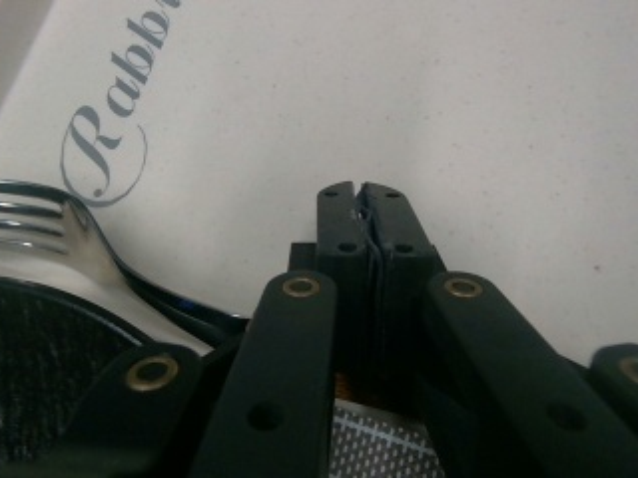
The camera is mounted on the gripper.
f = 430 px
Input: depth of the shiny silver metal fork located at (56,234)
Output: 12.8cm
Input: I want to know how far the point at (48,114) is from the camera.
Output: 14.2cm
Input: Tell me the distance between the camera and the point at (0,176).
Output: 13.9cm
